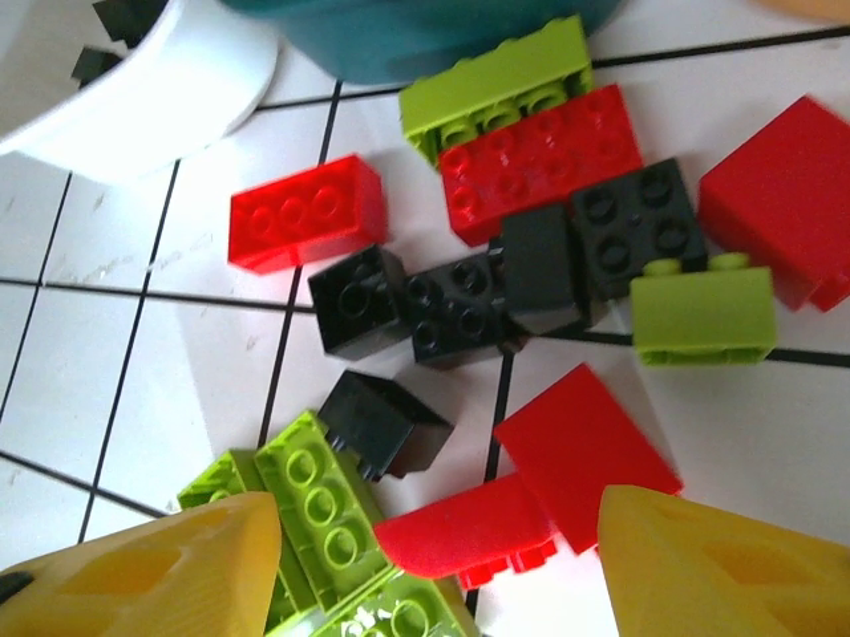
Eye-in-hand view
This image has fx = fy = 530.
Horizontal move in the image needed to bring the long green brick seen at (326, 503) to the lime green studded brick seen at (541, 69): right.
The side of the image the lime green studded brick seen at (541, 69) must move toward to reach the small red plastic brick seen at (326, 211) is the left.
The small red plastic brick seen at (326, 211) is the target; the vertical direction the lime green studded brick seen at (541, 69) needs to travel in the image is down.
